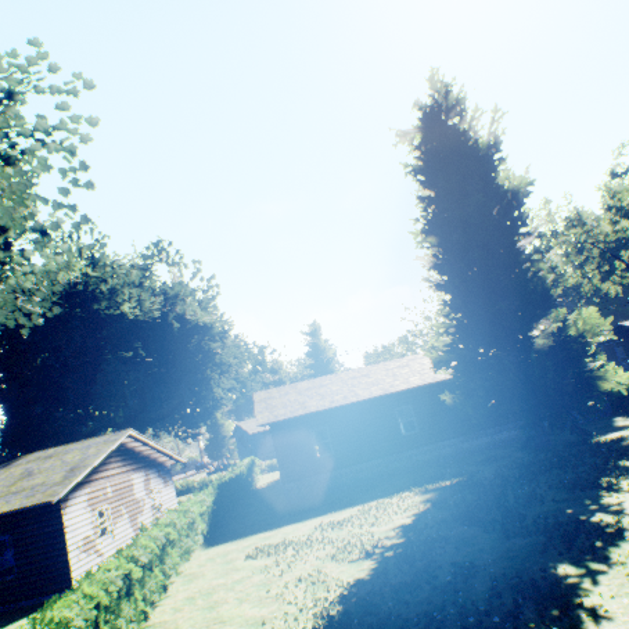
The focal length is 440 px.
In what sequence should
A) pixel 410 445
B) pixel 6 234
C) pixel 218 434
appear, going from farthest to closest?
pixel 218 434 → pixel 410 445 → pixel 6 234

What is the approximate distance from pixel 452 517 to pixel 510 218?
625 inches

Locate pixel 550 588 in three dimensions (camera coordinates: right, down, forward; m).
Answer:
(4.37, 5.07, 7.63)

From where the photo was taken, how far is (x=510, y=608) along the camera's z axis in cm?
736

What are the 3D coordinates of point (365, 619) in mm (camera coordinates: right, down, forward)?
(1018, 6111, 8320)

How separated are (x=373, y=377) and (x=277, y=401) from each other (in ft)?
20.0

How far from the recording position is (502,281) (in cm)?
2104

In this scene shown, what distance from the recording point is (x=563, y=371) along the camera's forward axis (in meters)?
19.5

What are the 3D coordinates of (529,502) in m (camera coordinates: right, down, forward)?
(6.73, 5.88, 13.12)

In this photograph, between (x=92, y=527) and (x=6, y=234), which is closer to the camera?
(x=6, y=234)

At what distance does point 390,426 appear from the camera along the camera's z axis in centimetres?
2453

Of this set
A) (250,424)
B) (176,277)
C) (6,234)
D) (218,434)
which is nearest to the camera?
(6,234)

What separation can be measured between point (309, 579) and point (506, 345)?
15.4 meters

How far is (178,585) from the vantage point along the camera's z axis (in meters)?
13.8

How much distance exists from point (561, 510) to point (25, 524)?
61.2 feet

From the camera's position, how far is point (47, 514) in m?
16.6

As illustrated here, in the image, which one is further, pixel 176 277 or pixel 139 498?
pixel 176 277

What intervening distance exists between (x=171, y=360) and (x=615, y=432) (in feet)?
99.2

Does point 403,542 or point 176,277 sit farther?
point 176,277

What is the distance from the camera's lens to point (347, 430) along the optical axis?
24.3m

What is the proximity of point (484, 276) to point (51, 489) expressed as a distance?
2094cm

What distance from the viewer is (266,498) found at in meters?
27.5

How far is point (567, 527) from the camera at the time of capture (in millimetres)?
10325
